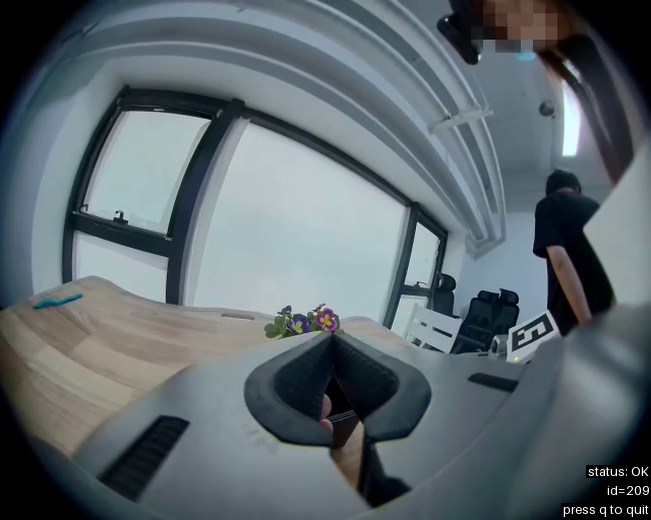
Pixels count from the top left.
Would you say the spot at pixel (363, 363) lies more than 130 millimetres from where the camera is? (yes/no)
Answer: No
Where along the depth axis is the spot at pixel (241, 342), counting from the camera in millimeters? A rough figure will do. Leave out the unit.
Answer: 362
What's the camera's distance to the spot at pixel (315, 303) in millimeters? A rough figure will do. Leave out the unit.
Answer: 1066
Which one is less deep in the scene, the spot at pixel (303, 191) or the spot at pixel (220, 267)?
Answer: spot at pixel (220, 267)
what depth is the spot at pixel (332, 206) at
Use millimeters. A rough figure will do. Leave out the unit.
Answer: 1040
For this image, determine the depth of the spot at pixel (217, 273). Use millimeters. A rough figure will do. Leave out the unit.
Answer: 753
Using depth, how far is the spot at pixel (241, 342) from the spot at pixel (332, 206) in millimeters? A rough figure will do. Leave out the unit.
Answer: 942
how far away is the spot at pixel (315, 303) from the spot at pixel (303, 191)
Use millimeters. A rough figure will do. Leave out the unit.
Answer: 769
